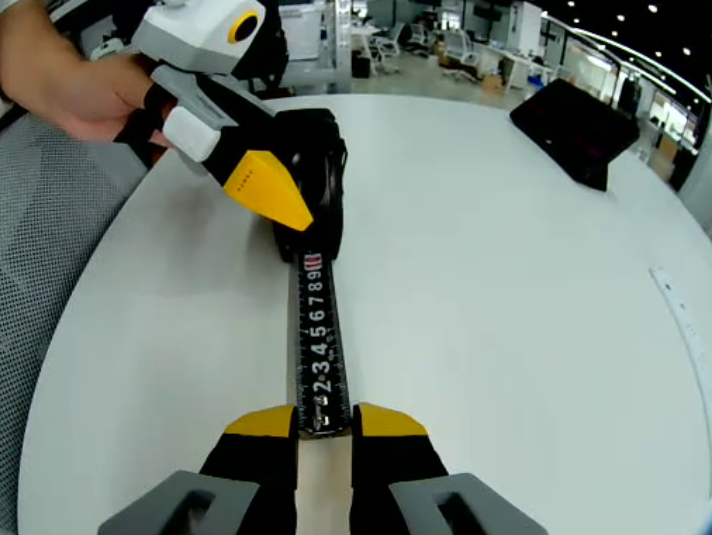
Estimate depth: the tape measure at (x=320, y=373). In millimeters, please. Roughly 122 mm
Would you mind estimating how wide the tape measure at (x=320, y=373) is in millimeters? Roughly 21 mm
